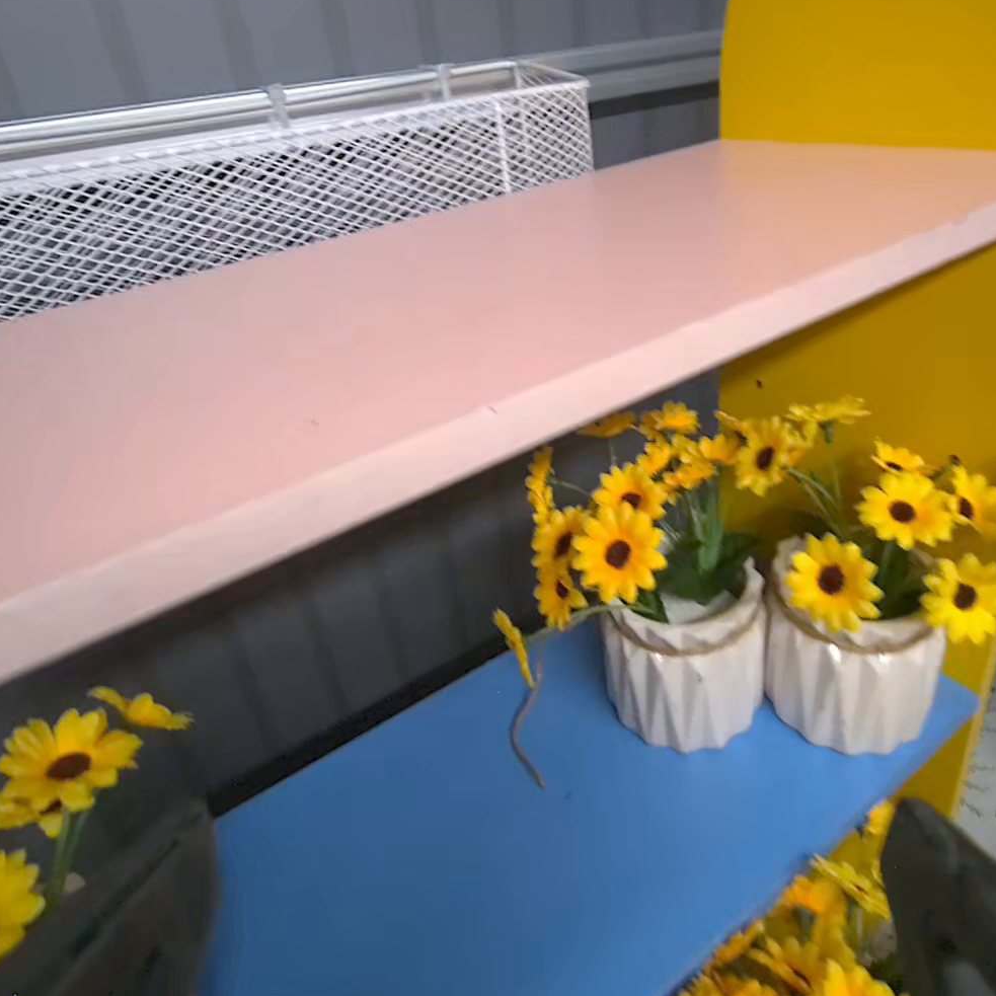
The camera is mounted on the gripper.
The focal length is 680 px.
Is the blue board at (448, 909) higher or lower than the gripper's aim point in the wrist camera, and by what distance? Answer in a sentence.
Seen from the wrist camera, the blue board sits off the gripper axis vertically, at 0.236 metres down.
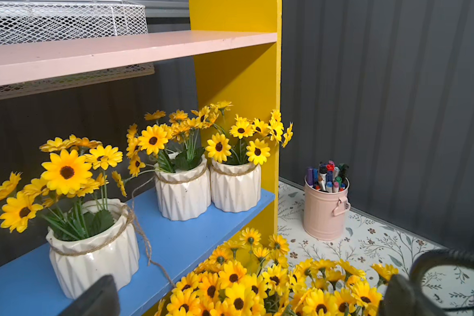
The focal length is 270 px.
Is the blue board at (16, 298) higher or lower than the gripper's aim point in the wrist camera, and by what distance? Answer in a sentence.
Seen from the wrist camera, the blue board sits off the gripper axis vertically, at 0.225 metres down.
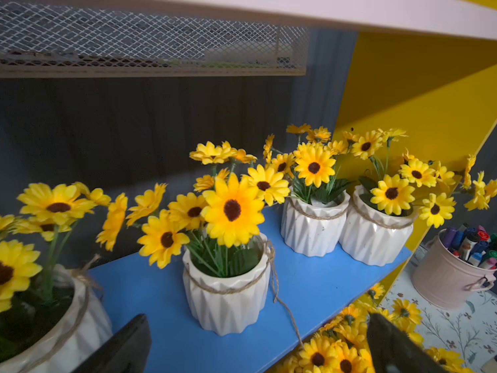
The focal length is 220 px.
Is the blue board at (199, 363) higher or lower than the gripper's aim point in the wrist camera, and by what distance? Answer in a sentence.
Seen from the wrist camera, the blue board sits off the gripper axis vertically, at 0.141 metres down.
